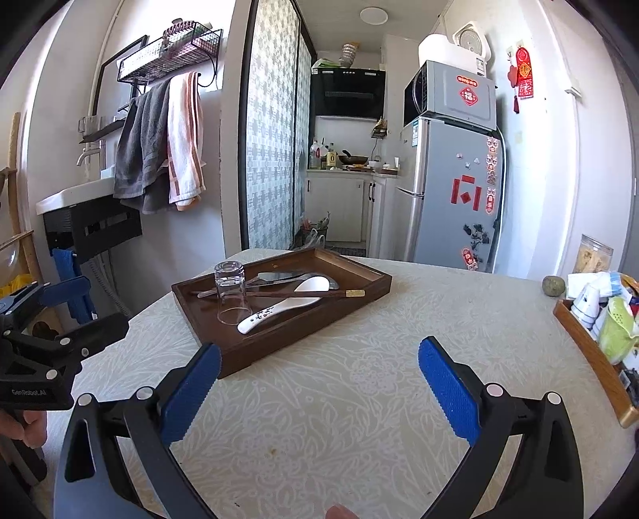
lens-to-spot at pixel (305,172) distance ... 213.9 centimeters
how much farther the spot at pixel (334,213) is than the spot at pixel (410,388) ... 202.4 centimeters
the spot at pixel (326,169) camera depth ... 218.2 centimeters
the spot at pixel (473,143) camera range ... 71.6 centimeters
